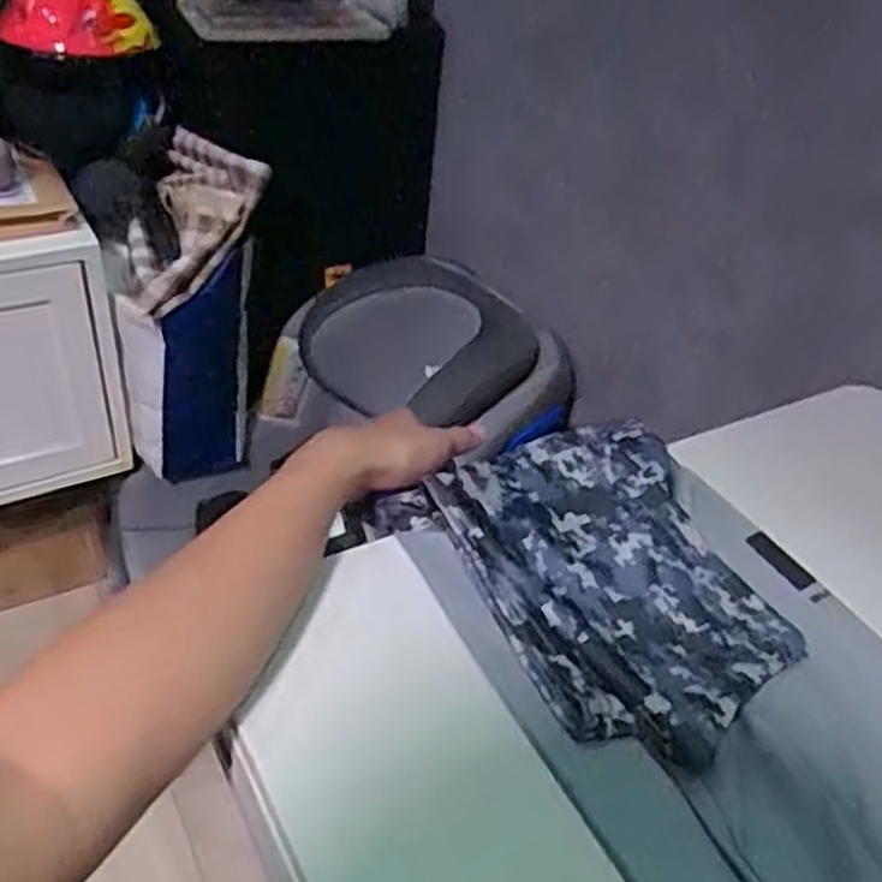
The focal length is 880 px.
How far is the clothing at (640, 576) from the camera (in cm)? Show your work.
Endpoints: (482, 461), (708, 767)
Real size ≈ 22.7 cm
Size in the image = sqrt((708 - 482)^2 + (767 - 461)^2) = 380 px
Depth = focal length * real size / size in the image = 880 * 22.7 / 380 = 52.6 cm
